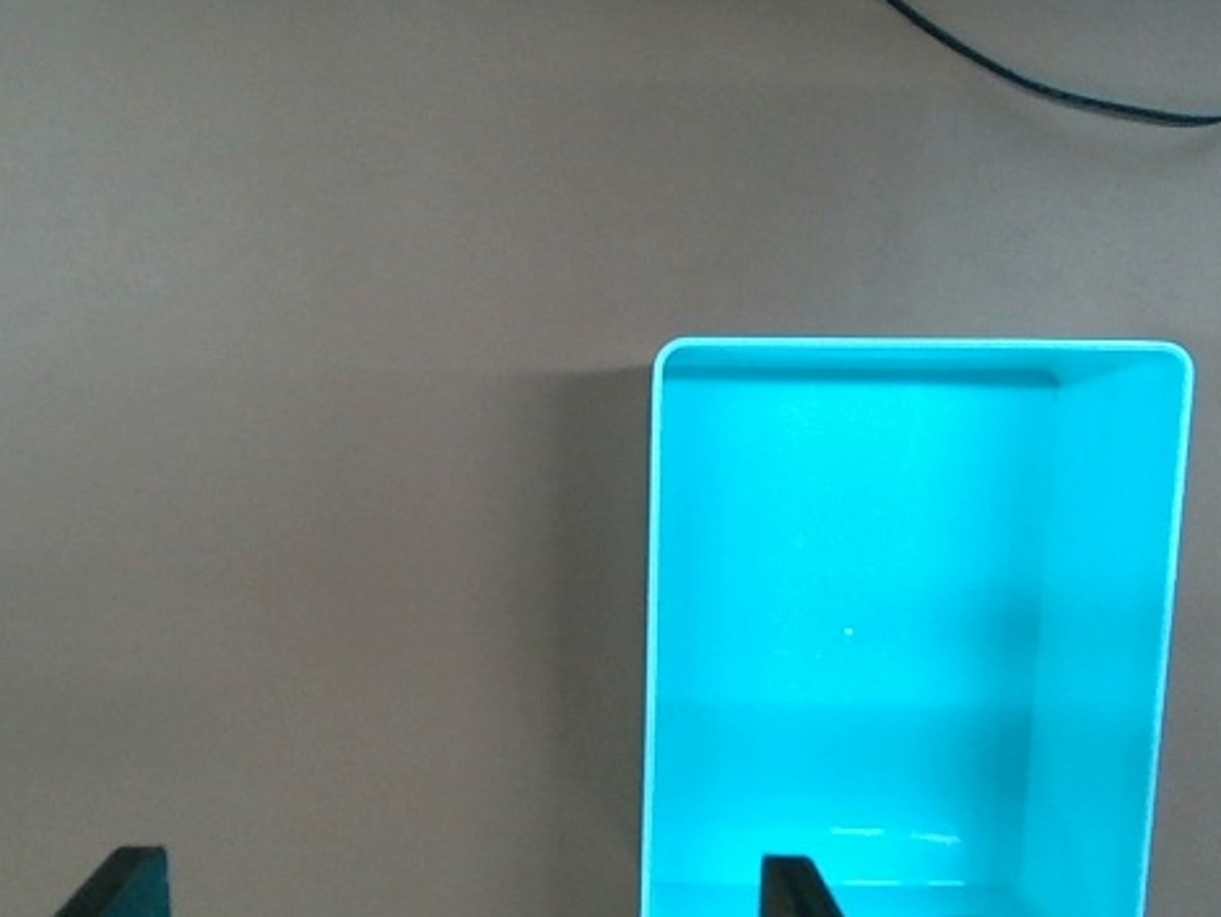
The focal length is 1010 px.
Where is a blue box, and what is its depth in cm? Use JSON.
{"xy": [915, 536], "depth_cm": 55.4}
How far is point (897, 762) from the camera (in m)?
0.571
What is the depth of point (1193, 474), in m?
0.550
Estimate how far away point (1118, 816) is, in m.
0.497
